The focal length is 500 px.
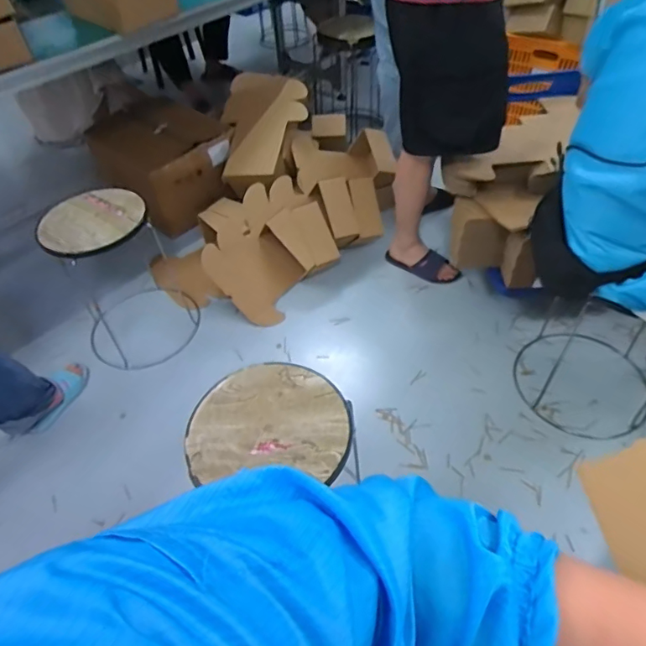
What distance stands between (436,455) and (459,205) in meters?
0.71

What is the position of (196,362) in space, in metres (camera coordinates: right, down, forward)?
(-0.391, 0.124, 1.536)

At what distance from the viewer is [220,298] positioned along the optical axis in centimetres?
165.0

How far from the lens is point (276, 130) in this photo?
1.84 m

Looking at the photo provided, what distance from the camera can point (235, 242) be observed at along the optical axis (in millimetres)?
1685

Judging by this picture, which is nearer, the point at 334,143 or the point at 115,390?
the point at 115,390

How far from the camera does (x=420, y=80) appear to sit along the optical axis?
1.26 meters

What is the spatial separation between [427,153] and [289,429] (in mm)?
941

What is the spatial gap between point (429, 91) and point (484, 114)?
6.21 inches

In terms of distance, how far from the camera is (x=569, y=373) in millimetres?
1401

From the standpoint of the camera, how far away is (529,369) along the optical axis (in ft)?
4.67

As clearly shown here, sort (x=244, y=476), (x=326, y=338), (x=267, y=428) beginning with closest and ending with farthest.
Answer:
(x=244, y=476)
(x=267, y=428)
(x=326, y=338)

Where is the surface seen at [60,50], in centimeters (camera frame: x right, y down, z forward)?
(-73.9, -76.7, 139.5)

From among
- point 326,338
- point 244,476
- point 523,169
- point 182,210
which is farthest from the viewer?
point 182,210

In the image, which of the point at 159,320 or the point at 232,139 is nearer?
the point at 159,320

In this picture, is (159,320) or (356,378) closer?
(356,378)

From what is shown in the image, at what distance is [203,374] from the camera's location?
1508 millimetres

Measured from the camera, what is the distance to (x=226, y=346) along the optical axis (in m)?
1.54

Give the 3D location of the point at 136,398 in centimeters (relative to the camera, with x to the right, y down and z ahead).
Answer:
(-55.5, 22.6, 147.3)

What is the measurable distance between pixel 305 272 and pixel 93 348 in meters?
0.71

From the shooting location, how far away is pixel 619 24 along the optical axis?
82.5 centimetres

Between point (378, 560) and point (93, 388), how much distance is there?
139.3cm

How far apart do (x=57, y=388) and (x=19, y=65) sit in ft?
2.91
